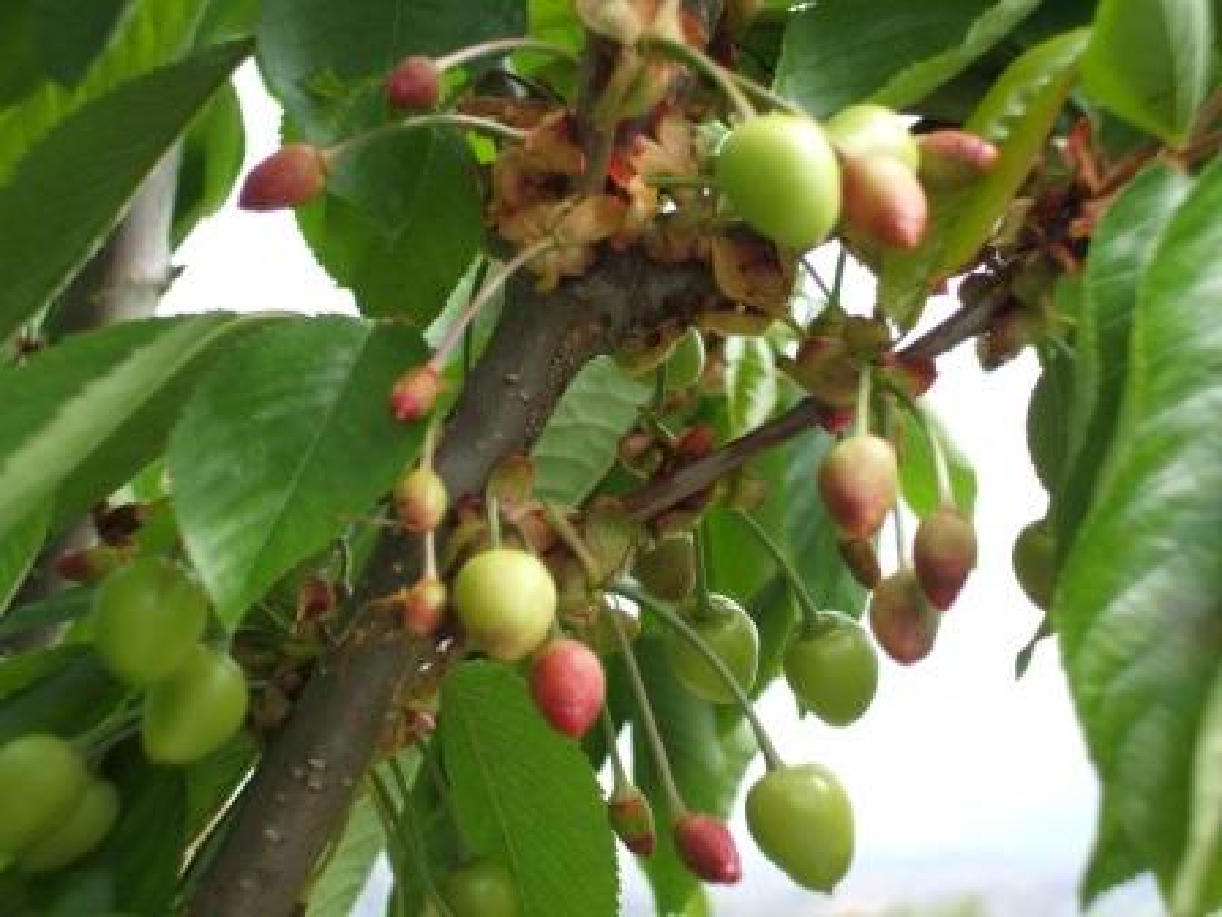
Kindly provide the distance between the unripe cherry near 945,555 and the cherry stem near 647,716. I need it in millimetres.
62 millimeters.
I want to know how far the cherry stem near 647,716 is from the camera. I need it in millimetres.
340 millimeters.
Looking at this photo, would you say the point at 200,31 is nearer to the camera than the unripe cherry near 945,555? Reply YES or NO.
NO.
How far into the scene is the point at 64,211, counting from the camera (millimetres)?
316 millimeters.
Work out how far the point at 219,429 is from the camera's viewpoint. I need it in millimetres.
276 millimeters.
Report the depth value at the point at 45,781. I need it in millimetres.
310 millimeters.
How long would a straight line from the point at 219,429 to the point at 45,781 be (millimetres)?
59 millimeters.
